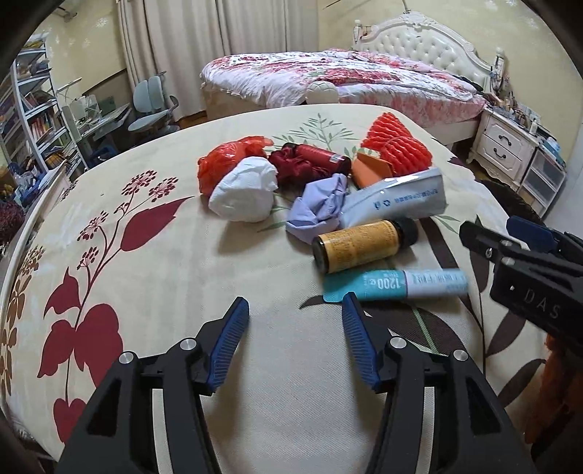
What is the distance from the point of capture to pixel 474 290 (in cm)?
12.1

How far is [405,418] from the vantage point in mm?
41

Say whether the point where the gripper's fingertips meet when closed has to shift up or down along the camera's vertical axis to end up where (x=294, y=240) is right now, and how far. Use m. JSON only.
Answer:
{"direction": "up", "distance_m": 0.038}

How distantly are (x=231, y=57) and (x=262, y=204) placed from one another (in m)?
2.070

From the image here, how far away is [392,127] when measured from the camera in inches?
6.59

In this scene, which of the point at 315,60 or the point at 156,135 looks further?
the point at 156,135

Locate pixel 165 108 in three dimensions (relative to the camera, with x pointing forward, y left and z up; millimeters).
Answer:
(1762, 1357, 1459)

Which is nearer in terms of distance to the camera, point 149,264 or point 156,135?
point 149,264

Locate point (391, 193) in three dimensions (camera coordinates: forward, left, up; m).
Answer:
(0.143, -0.069, 0.036)

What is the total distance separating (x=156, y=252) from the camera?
0.521ft

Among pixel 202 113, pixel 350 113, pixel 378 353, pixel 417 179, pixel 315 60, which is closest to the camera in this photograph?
pixel 378 353

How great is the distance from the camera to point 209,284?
138mm

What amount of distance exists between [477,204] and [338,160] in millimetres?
164

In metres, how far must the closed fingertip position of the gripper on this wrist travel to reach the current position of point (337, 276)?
0.032

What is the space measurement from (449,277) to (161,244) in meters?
0.214

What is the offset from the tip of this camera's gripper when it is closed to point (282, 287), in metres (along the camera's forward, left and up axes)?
(0.004, 0.006, 0.009)

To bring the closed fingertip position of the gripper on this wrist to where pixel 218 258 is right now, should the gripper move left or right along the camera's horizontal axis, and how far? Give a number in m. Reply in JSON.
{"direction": "left", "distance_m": 0.052}

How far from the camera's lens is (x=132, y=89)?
1.520m

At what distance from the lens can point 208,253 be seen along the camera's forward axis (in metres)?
0.155

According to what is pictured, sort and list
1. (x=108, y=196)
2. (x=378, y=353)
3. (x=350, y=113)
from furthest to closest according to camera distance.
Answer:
1. (x=350, y=113)
2. (x=108, y=196)
3. (x=378, y=353)

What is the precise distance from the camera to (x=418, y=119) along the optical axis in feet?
2.590

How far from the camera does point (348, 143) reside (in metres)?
0.249

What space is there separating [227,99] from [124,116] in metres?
1.307

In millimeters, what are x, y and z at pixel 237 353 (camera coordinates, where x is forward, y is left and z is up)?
(110, 30, -59)

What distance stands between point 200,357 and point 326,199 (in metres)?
0.124

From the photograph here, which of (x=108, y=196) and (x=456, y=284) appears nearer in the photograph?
(x=456, y=284)

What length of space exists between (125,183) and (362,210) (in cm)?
30.9
